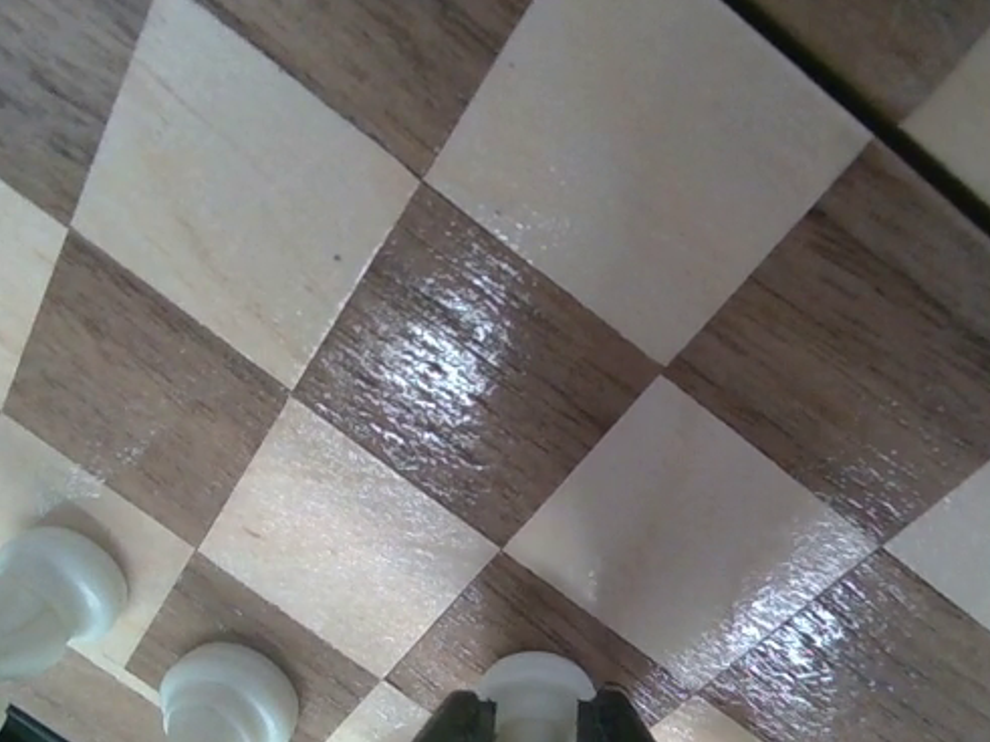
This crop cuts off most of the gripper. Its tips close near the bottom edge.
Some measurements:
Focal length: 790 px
Find: distance between gripper tips and the white pawn at pixel (533,724).
0.2 inches
